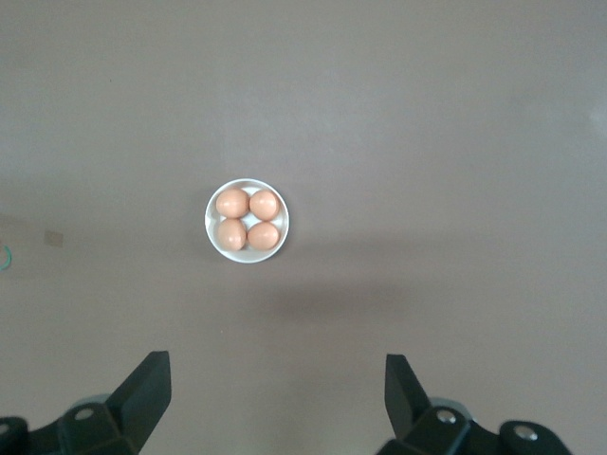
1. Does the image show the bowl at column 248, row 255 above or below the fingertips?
above
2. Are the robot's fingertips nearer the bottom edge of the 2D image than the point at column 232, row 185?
yes
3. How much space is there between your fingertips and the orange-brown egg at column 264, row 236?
0.366 metres
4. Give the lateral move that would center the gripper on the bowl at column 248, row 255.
left: 0.070 metres
